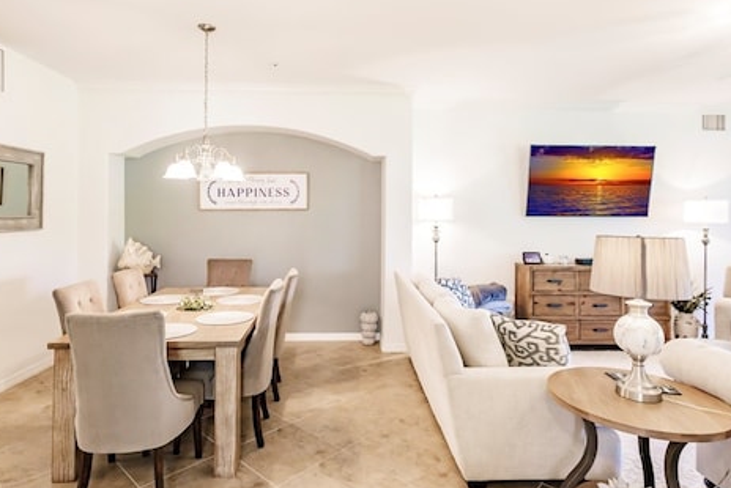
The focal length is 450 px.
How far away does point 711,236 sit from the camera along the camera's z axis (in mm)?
5178

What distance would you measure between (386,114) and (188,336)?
2.91m

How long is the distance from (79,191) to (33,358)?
1.53m

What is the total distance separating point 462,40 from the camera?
3142 mm

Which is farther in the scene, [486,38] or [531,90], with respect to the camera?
[531,90]

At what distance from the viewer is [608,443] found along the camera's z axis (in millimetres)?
2309

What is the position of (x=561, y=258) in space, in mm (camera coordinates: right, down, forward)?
(2139, 147, 4965)

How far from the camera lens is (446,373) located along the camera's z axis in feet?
7.36

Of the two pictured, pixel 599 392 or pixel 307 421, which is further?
pixel 307 421

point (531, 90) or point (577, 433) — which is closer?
point (577, 433)

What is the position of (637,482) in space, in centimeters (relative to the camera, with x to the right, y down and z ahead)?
(142, 124, 247)

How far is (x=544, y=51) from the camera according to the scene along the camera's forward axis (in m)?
3.37

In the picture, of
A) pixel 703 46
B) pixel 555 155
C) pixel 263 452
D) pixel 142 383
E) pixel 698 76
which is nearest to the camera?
pixel 142 383

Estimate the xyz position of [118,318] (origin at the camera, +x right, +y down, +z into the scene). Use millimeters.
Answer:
(-1048, 312, 1893)

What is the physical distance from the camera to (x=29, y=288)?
3.64 metres

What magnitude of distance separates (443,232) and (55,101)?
158 inches

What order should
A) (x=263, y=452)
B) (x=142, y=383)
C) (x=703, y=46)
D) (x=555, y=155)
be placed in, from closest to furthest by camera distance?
(x=142, y=383), (x=263, y=452), (x=703, y=46), (x=555, y=155)

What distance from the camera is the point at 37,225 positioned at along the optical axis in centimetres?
367

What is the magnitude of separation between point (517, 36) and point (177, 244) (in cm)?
380

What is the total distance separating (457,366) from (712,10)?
2622 millimetres

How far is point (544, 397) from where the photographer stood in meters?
2.23

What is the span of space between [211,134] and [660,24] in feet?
13.1

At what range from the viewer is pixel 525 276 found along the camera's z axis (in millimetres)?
4735
